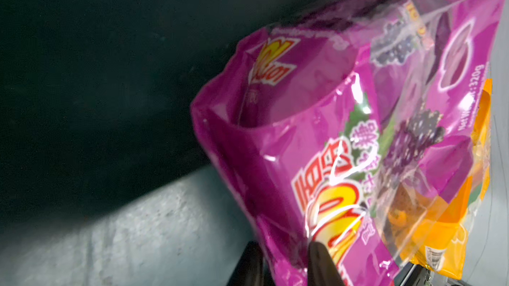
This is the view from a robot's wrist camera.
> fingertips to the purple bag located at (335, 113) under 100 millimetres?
yes
